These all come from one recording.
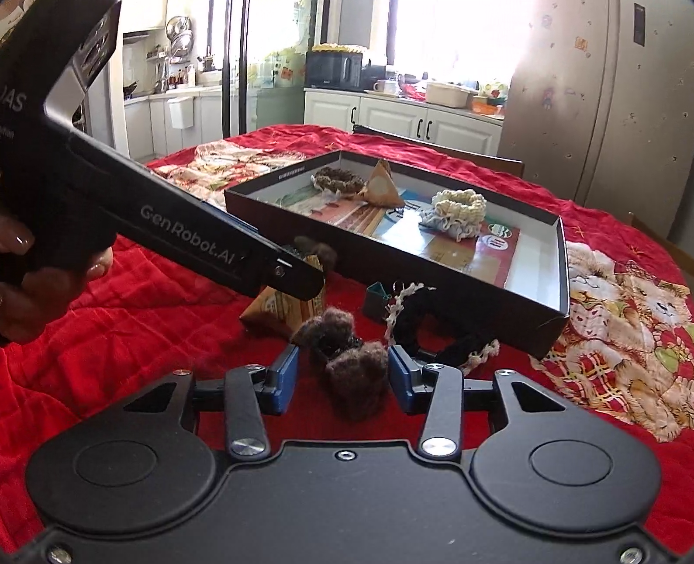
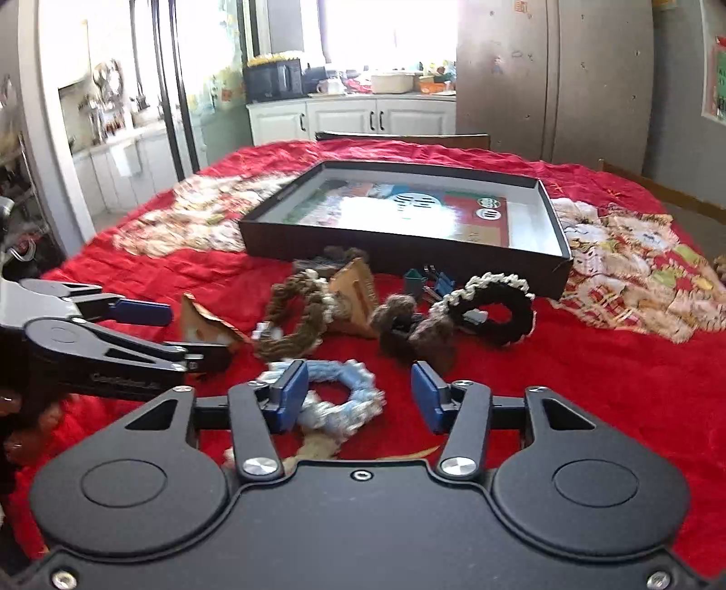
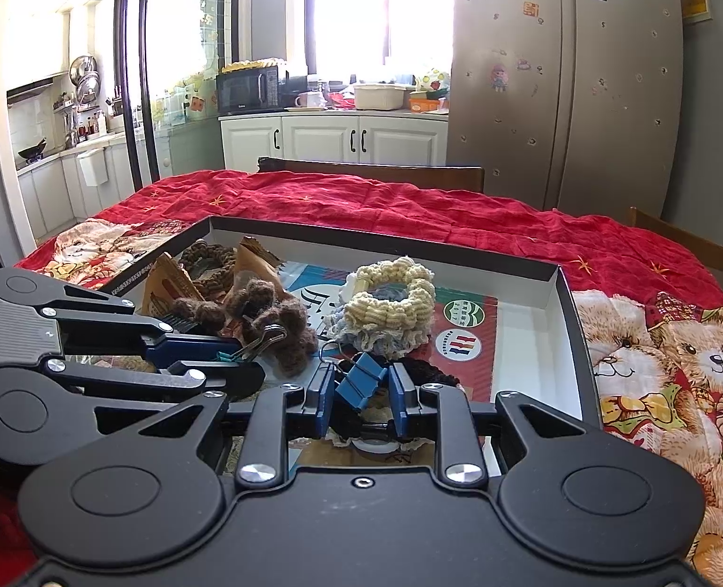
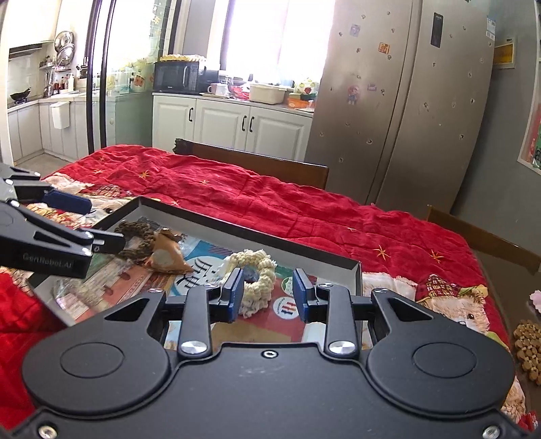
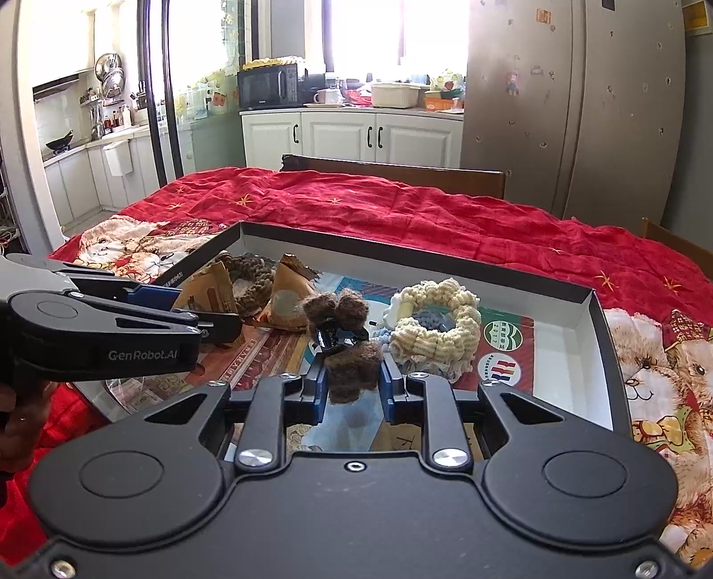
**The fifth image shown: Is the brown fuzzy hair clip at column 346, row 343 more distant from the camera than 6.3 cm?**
yes

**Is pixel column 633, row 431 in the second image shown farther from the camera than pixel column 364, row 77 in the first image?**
no

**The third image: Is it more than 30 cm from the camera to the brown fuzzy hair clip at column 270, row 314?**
no

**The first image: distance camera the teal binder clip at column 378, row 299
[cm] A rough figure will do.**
roughly 22 cm

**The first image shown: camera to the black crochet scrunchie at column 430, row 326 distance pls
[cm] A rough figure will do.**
roughly 22 cm

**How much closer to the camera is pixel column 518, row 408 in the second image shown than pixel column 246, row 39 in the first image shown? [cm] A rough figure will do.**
138 cm

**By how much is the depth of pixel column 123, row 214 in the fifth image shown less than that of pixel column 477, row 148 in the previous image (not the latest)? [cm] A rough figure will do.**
59 cm

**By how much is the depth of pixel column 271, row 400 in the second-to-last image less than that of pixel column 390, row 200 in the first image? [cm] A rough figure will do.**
32 cm

